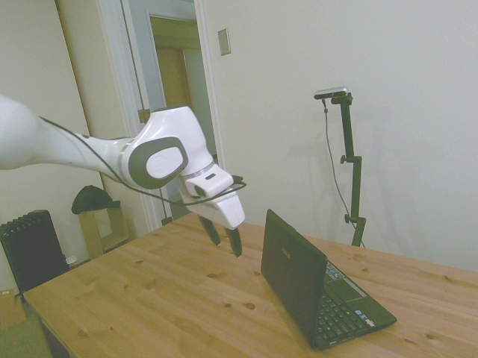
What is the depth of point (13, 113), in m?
0.373
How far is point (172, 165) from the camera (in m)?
0.522
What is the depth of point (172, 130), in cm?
53.6
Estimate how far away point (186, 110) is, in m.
0.555
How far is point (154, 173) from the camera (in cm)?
50.4
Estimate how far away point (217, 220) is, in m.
0.615
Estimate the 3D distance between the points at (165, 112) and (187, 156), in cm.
8.8
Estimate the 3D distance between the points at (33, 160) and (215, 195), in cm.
29.3
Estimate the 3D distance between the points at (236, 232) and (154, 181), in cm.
21.8
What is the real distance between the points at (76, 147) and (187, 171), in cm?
19.9
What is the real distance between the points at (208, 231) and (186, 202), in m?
0.089
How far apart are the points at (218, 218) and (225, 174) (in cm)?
9.7
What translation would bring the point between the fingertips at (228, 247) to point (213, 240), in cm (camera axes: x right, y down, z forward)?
-3.7, -1.3, 2.1
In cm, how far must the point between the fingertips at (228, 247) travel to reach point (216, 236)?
4.5
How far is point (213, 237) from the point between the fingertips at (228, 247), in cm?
4.6
